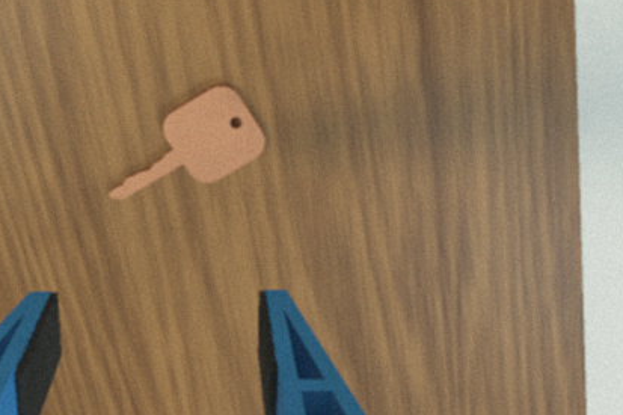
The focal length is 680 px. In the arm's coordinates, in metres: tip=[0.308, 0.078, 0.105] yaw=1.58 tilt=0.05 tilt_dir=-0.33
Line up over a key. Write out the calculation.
Key: pixel (202, 139)
Going straight down, the gripper lands at: (185, 151)
Offset right in the image ≈ 0.006 m
Offset up in the image ≈ 0.005 m
Image right, in the arm's axes = (cos(yaw), sin(yaw)) = (cos(1.58), sin(1.58)) = (-0.009, 1.000)
Image up, in the arm's axes = (-sin(yaw), cos(yaw)) = (-1.000, -0.009)
Move = offset right · image right + offset up · image up = 0.006 · (-0.009, 1.000) + 0.005 · (-1.000, -0.009) = (-0.005, 0.006) m
New position = tip + move = (0.308, 0.078) + (-0.005, 0.006) = (0.303, 0.084) m
Distance to move = √((-0.005)² + 0.006²) = 0.008 m
Lined up to begin with (within 0.02 m)? 0.008 < 0.02, so yes
